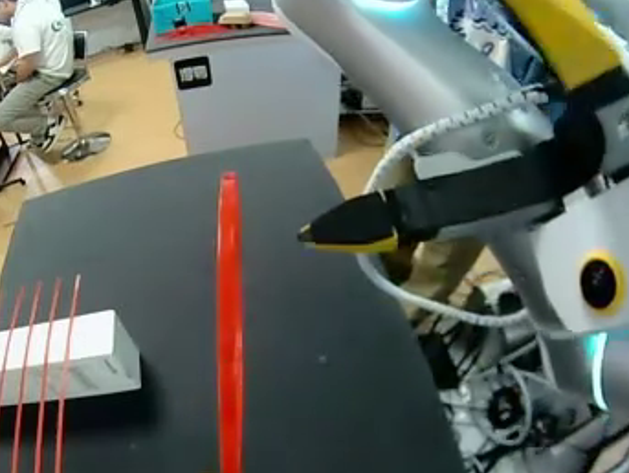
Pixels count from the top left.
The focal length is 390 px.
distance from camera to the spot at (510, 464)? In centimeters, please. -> Seen from the camera, the spot at (510, 464) lies at a depth of 95.8 centimeters.
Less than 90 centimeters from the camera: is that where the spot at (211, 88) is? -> No
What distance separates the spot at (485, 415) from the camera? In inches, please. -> The depth of the spot at (485, 415) is 43.0 inches.
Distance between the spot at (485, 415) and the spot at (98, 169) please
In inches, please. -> distance from the spot at (485, 415) to the spot at (98, 169) is roughly 94.4 inches
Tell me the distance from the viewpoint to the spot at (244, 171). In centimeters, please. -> Measured from the camera, the spot at (244, 171) is 80.2 centimeters away.
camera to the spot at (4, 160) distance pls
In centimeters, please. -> In this image, the depth of the spot at (4, 160) is roughly 224.9 centimeters.
